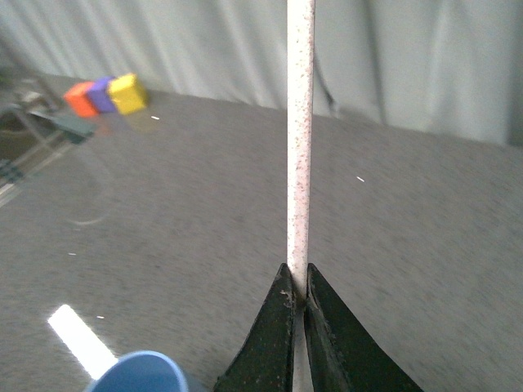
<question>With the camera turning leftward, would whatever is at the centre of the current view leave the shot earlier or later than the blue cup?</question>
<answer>earlier</answer>
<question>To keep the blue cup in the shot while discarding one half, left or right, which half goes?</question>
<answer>right</answer>
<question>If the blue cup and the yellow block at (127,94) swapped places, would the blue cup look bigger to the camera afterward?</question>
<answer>no</answer>
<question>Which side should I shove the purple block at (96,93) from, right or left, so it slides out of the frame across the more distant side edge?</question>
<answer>left</answer>
